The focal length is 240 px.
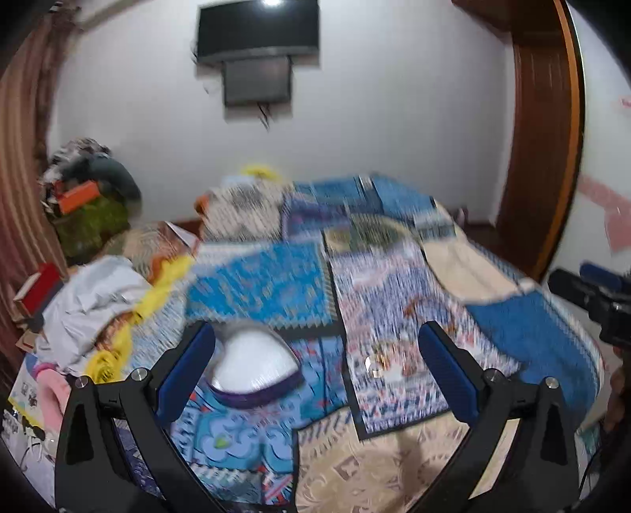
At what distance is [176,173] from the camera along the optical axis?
4.418 feet

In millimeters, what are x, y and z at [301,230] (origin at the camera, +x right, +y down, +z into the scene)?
(-41, -69, 693)

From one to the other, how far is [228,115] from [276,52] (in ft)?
1.59

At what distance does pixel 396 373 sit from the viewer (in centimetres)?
20.4

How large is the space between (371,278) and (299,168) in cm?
128.2

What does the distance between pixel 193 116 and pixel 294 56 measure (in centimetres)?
71.8

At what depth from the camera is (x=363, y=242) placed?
1.729ft

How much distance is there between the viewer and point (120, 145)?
113.3 centimetres

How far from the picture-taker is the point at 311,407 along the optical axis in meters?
0.20

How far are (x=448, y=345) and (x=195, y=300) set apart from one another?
13.10 inches

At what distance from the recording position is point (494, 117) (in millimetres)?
1404

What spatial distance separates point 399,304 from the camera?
275 mm

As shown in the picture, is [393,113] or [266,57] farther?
[393,113]

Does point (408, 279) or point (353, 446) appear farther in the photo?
point (408, 279)

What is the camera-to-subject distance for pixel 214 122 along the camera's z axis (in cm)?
123.8

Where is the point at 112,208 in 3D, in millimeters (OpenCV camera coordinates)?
(-1336, -301, 1155)

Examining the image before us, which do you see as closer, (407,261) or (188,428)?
(188,428)

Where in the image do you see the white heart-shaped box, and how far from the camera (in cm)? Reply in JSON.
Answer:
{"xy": [254, 365], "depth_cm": 22.9}
